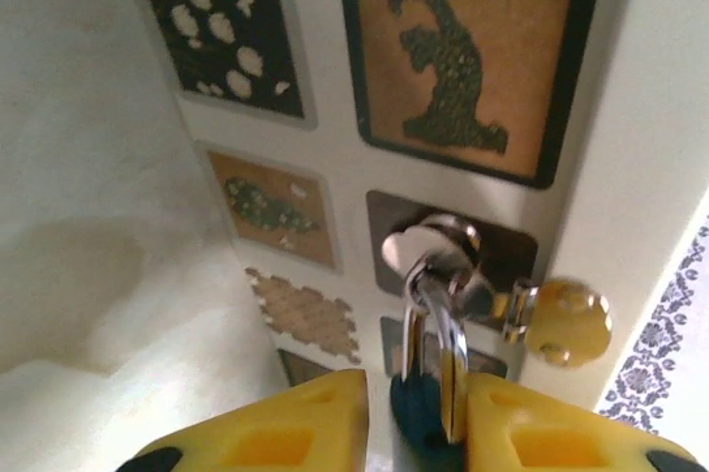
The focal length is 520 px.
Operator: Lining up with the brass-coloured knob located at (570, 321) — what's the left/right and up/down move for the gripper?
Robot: right 2.3 centimetres / up 2.5 centimetres
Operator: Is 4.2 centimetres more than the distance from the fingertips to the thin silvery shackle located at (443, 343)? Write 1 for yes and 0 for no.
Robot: 1
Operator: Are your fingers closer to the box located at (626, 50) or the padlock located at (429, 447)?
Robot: the padlock
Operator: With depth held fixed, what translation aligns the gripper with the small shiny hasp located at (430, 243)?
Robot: right 0.3 centimetres / up 3.2 centimetres
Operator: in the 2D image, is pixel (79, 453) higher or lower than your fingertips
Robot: lower
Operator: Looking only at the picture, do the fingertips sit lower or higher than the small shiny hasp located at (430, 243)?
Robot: lower
